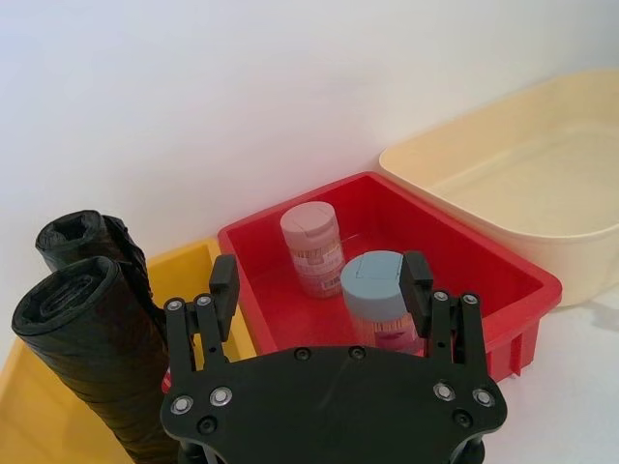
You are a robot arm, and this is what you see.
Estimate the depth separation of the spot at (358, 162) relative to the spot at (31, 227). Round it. 14cm
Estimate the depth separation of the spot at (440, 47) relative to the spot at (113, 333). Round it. 27cm
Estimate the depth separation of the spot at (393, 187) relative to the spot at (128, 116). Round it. 7cm
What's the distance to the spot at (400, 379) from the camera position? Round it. 11cm
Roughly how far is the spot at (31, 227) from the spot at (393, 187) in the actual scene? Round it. 33cm
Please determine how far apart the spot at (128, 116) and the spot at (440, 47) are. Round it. 35cm
